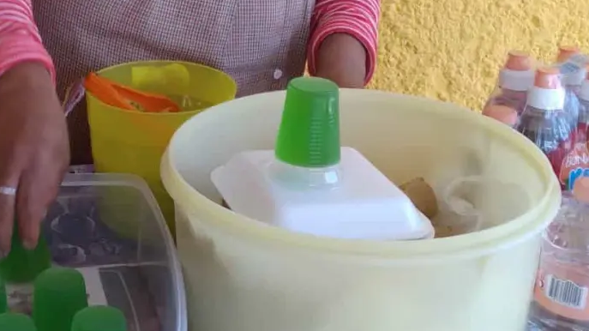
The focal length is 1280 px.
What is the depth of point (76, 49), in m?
1.385
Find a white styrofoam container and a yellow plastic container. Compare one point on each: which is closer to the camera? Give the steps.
White styrofoam container: at (320, 198), depth ≈ 96.4 cm
Yellow plastic container: at (145, 128), depth ≈ 115.0 cm
Depths: 96.4 < 115.0
Answer: white styrofoam container
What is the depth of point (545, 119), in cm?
119.2
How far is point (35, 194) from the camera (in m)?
1.053
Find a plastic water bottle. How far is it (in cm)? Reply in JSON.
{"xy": [574, 283], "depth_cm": 102.3}
